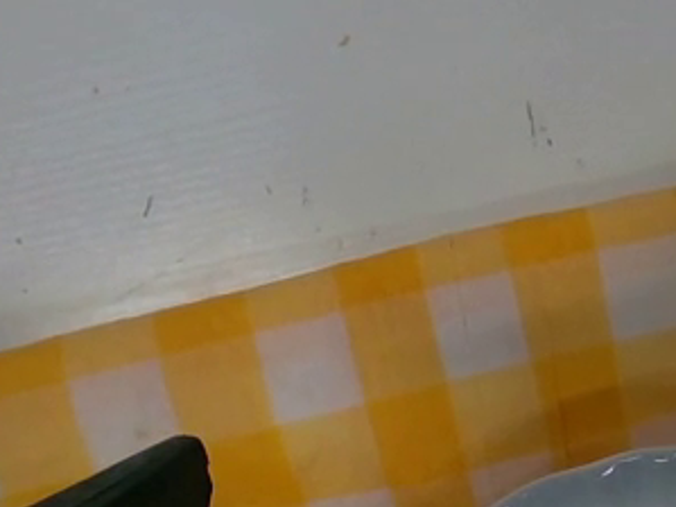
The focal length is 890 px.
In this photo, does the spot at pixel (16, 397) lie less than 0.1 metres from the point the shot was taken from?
No
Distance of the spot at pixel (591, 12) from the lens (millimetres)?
259 millimetres
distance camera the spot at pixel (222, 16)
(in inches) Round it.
11 inches
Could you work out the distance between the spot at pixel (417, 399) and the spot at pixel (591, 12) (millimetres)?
123 millimetres
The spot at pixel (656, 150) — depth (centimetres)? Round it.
25 centimetres
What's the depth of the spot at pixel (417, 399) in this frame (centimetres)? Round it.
24 centimetres
